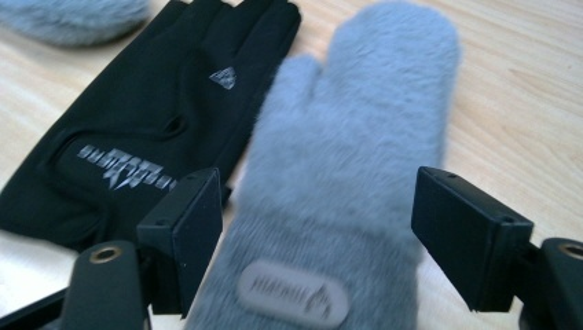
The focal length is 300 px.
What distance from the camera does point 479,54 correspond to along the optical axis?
21.8 centimetres

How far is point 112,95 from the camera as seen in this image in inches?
6.31

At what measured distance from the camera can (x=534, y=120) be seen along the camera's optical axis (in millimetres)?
190

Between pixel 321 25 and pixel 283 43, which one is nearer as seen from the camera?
pixel 283 43

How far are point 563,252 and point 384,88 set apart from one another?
0.424 feet

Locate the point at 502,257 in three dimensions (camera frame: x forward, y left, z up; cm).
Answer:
(6.5, -4.6, -2.0)

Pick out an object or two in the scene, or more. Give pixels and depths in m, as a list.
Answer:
- grey mitten (344, 206): 0.129 m

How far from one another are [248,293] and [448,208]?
0.071 meters

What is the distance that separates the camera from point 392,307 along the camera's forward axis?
10.1 cm

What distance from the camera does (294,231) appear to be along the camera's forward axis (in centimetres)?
12.4

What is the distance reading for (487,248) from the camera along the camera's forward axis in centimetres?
6.5

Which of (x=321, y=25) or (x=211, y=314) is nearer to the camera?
(x=211, y=314)

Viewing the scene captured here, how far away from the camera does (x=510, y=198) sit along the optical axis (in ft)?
0.536

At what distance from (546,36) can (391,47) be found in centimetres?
14.6

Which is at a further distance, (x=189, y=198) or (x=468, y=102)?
(x=468, y=102)

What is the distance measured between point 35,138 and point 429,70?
22.9 cm

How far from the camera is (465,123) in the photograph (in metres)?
0.186

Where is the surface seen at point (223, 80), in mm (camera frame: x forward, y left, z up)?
(176, 40, 50)
